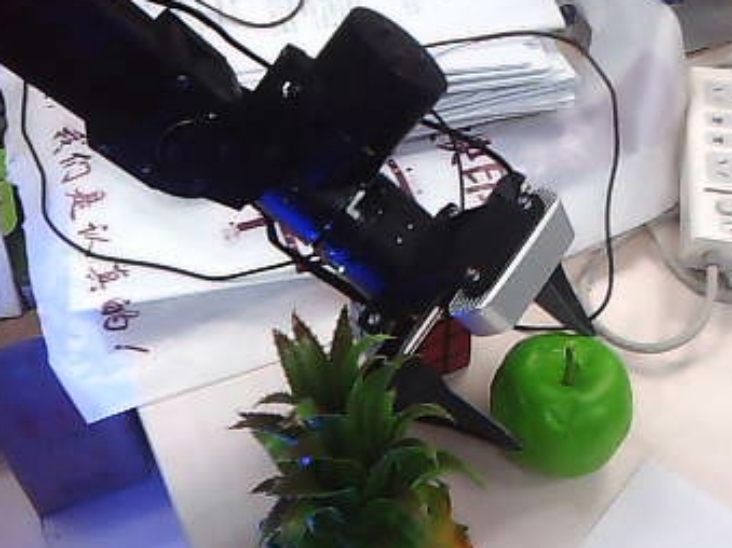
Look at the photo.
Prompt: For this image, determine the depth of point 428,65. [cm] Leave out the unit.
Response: 50.0

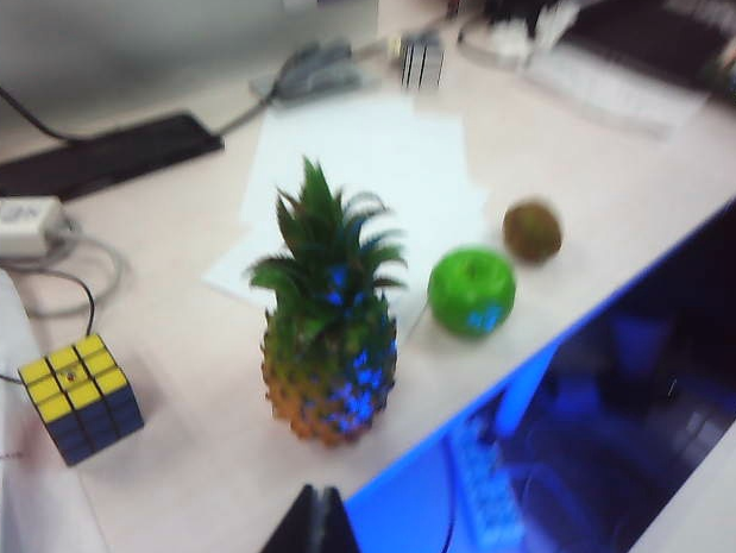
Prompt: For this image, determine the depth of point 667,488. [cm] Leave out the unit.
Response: 110.7

